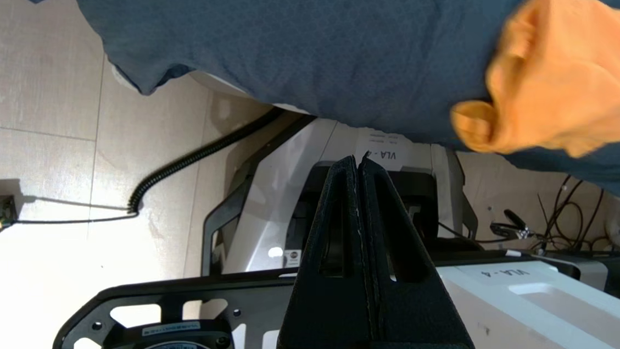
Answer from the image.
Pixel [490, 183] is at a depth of 112.8 cm.
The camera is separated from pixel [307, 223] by 70.7 cm.
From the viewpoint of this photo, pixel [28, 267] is 80.4 cm away.
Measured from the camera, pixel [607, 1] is 31.2 cm away.
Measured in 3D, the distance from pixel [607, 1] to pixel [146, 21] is 40.1 cm.
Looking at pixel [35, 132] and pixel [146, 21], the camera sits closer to pixel [146, 21].
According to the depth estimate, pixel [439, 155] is 75.6 cm from the camera.
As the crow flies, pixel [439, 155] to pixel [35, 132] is 85.5 cm.
